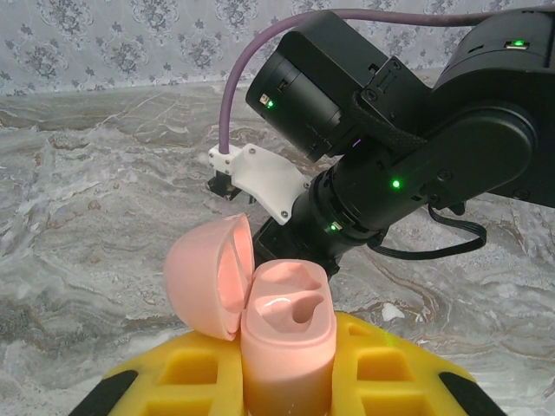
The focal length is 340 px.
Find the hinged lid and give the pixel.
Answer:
[209, 273]

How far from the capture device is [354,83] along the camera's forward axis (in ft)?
0.562

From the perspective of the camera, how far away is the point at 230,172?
26.0cm

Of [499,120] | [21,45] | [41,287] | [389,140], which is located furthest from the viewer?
[21,45]

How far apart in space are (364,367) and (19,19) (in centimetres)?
60.2

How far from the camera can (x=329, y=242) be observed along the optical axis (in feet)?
0.782

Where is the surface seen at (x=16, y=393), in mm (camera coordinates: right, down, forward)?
(-211, 147, 269)

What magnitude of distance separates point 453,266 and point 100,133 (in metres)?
0.474

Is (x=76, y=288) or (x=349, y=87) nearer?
(x=349, y=87)

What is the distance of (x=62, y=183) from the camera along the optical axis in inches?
15.89

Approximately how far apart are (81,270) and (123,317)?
0.232 feet

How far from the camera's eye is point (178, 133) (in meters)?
0.472

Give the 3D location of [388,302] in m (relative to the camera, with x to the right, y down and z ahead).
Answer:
(0.106, 0.093, 0.339)

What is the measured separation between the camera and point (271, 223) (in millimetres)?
262

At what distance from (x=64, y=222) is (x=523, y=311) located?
1.619 feet

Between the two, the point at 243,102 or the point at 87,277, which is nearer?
the point at 87,277

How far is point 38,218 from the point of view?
0.370 metres

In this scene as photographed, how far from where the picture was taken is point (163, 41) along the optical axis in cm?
51.4
